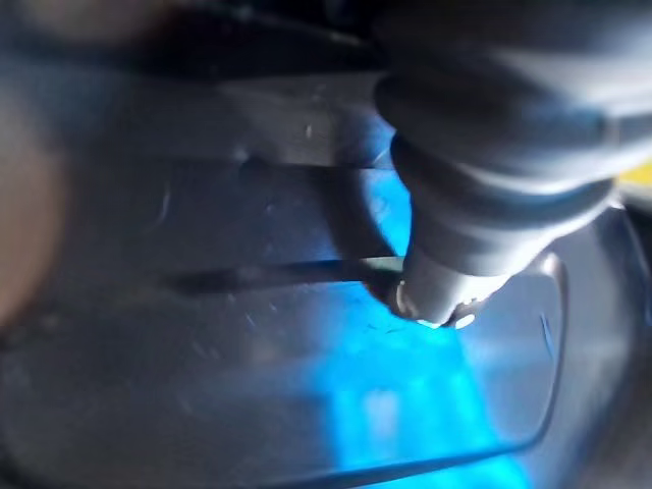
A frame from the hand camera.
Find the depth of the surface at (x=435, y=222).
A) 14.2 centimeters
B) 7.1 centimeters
B
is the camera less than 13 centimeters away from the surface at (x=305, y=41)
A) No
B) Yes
B
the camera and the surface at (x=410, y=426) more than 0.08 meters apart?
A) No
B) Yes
B
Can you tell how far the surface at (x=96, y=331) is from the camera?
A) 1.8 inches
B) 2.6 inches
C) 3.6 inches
C
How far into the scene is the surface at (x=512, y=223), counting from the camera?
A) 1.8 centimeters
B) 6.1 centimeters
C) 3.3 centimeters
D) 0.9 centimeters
B
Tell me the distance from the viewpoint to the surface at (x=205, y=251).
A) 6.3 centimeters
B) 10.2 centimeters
B
